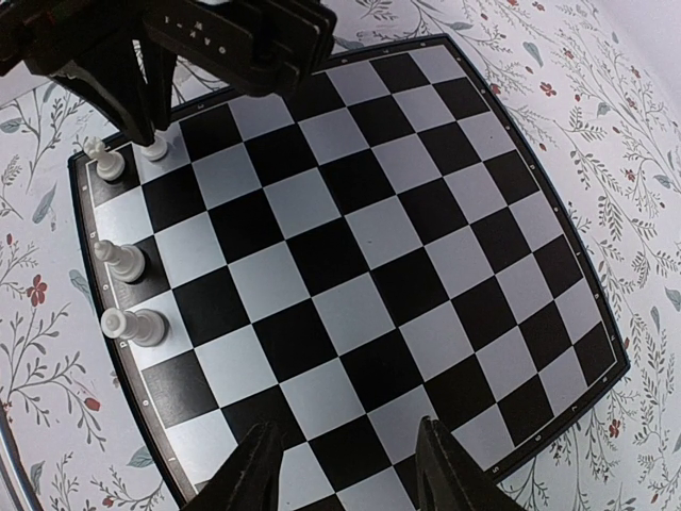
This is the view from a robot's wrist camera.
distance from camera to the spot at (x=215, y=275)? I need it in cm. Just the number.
17.1

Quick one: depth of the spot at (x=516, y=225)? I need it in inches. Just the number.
7.8

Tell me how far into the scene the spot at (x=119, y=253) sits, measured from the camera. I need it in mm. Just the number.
148

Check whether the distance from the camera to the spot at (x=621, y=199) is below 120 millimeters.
no

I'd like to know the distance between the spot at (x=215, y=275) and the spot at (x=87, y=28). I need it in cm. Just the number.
12.4

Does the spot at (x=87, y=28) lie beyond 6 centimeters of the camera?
yes

